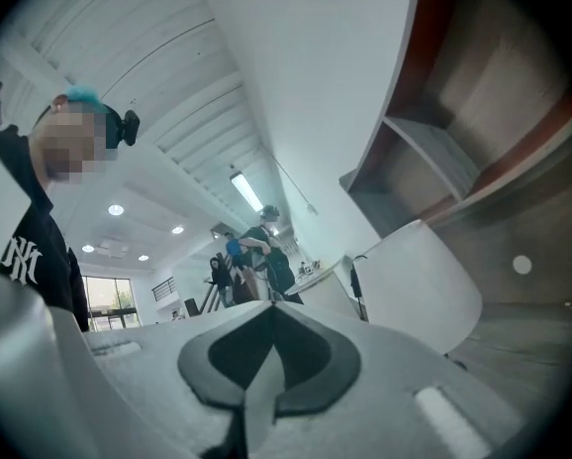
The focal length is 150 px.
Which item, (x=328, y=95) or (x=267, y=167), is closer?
(x=328, y=95)

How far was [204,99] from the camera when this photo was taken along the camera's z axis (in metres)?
1.00

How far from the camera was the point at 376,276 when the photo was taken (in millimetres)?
216

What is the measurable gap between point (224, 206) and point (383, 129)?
273.6 centimetres

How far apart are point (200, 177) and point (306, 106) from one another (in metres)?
1.85

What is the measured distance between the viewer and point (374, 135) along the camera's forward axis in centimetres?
25.3

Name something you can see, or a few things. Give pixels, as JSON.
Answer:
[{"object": "lamp shade", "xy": [419, 286]}]

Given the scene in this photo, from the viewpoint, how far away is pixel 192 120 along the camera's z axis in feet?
3.88

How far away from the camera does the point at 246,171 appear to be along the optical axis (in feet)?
7.42

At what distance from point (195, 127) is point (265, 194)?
193.9cm

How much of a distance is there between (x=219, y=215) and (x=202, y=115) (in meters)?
1.67

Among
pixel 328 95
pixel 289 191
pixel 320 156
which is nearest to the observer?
pixel 328 95

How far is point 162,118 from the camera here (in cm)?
85.8

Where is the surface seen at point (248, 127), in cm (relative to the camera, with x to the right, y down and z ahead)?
(-45.5, -129.0, 162.6)

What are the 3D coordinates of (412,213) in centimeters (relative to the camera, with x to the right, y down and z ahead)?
(41.7, -5.0, 41.4)

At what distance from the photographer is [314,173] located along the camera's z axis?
40.41 inches

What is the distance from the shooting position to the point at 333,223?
1224 mm

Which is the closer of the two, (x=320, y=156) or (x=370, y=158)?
(x=370, y=158)
